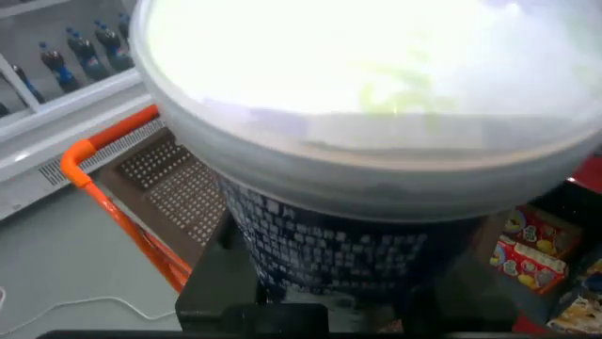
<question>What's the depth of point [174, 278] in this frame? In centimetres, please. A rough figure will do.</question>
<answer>56</answer>
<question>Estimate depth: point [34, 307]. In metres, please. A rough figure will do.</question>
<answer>1.17</answer>
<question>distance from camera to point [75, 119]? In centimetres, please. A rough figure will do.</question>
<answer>134</answer>
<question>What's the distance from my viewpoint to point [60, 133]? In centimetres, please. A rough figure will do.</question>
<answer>133</answer>
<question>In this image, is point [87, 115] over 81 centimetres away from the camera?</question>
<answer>yes</answer>
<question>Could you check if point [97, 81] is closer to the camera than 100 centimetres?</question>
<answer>no</answer>
